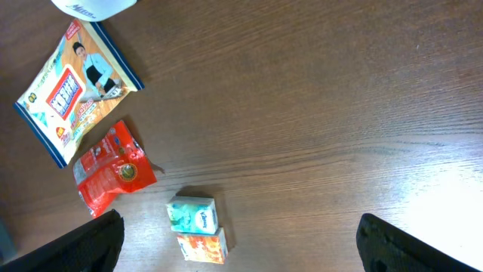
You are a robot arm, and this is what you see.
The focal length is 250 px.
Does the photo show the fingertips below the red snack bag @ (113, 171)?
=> Yes.
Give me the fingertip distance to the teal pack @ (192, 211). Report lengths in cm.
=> That's about 29.4 cm.
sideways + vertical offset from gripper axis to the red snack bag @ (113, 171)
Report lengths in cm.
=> In gripper coordinates, pointing the fingers straight at the red snack bag @ (113, 171) calls for a shift of 20.1 cm to the left and 14.0 cm down.
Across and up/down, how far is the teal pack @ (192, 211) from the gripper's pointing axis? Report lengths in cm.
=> The sideways and vertical offset from the gripper's axis to the teal pack @ (192, 211) is 7.3 cm to the left and 18.6 cm down.
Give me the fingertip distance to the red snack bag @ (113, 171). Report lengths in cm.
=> That's about 35.3 cm.
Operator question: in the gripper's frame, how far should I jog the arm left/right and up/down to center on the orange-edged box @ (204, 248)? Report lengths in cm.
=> Move the gripper 5.7 cm to the left and 24.9 cm down.
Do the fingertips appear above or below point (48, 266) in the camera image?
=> The fingertips appear above point (48, 266) in the camera image.
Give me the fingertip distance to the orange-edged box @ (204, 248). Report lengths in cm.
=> That's about 32.7 cm.
